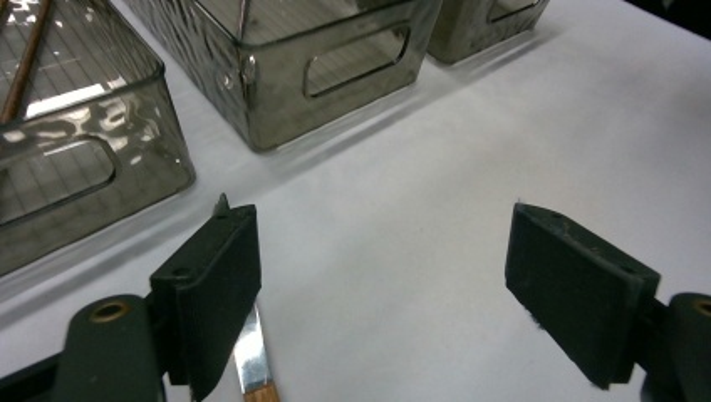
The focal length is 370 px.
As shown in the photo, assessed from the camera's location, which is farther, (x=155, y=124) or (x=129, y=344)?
(x=155, y=124)

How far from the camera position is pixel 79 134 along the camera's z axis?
0.474ft

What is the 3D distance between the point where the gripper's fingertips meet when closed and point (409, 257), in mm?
97

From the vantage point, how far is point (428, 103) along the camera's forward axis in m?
0.285

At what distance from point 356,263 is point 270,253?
0.046 m

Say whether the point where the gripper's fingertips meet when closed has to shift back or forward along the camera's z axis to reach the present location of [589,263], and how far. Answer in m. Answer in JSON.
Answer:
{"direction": "back", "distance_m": 0.042}

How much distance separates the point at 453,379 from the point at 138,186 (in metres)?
0.181

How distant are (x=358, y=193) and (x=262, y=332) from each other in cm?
9.8

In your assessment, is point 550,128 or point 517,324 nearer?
point 517,324

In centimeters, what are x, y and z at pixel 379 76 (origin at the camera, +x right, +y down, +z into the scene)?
(1.7, -8.7, 25.3)

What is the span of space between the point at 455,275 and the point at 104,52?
28.8cm

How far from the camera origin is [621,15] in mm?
425

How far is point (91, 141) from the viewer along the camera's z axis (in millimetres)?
151

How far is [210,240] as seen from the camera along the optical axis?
7.9cm

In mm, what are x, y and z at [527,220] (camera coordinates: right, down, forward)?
(42, 5, 88)

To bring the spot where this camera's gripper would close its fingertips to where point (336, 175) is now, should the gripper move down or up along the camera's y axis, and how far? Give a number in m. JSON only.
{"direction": "up", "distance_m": 0.024}

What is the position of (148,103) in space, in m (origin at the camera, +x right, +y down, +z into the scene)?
(-0.090, -0.043, 0.157)

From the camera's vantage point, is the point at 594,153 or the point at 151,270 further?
the point at 594,153

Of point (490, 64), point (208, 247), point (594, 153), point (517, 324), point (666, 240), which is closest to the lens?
point (208, 247)

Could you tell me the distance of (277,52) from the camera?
0.580ft

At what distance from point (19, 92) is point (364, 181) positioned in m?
0.226

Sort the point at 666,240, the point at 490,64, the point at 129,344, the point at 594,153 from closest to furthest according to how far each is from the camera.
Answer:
the point at 129,344 → the point at 666,240 → the point at 594,153 → the point at 490,64

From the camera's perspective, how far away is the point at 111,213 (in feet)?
0.600

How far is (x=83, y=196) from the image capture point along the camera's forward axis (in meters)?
0.165

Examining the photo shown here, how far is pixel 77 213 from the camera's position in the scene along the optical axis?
0.554 feet

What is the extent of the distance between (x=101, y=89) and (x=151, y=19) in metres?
0.068

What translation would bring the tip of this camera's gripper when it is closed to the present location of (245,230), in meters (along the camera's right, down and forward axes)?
(-0.036, -0.001, -0.027)
